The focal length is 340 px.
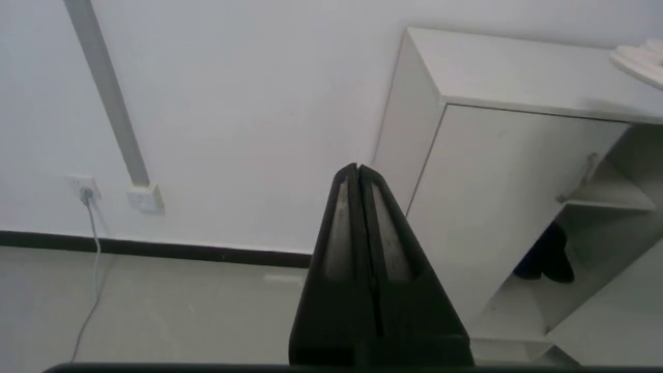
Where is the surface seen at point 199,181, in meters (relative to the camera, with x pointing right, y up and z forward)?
(-0.365, 0.022, 0.941)

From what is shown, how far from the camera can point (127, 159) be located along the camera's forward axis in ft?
2.83

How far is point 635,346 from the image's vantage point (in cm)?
79.9

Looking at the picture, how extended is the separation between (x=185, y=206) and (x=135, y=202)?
13.5 centimetres

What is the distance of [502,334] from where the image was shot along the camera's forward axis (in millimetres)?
973

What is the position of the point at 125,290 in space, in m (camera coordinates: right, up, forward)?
(-0.658, -0.326, 1.079)

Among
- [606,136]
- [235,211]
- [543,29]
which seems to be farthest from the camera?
[235,211]

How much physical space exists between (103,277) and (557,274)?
1341mm

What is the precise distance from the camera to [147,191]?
3.056 feet

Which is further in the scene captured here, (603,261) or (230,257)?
(230,257)

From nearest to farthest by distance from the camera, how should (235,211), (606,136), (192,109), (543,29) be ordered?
1. (606,136)
2. (543,29)
3. (192,109)
4. (235,211)

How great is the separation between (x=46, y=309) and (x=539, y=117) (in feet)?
4.46

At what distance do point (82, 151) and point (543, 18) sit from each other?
1117mm

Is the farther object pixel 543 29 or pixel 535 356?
pixel 535 356

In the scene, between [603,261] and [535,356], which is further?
[535,356]

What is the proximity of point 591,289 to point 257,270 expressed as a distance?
965 millimetres

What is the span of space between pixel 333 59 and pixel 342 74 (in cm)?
3.8

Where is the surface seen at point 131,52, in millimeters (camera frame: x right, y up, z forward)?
(-417, 287, 702)

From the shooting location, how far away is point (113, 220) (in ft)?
3.45

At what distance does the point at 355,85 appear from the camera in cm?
74.7

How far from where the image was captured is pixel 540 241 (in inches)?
34.86

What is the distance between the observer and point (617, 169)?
794 millimetres

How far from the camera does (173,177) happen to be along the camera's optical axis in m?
0.93
